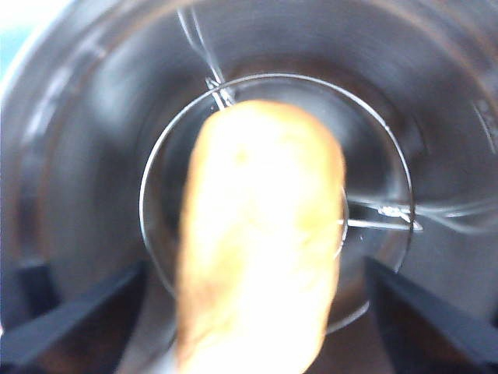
Prompt: how much do i slide the jaws over and up or down so they're lined up on the potato at (261, 234)
Response: Right by 0.001 metres, up by 0.025 metres

